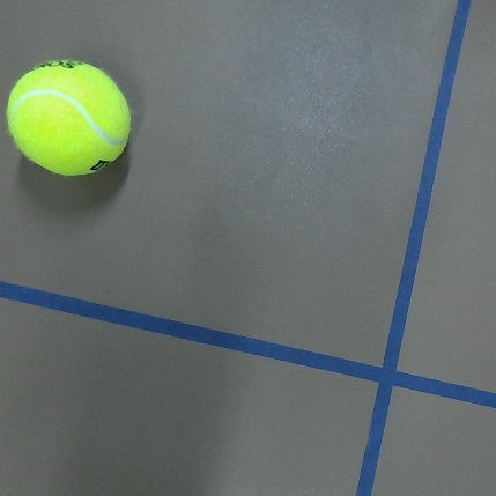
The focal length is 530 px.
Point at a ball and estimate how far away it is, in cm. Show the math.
Location: (66, 110)
Endpoints: (68, 60), (68, 175)
Size in the image = 175 - 60 = 115 px
Actual size ≈ 6.6 cm
Distance from the camera = focal length × actual size / size in the image = 530 × 6.6 / 115 = 30.4 cm
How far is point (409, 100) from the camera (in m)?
0.394
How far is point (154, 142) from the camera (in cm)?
36.4
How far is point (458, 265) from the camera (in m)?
0.381
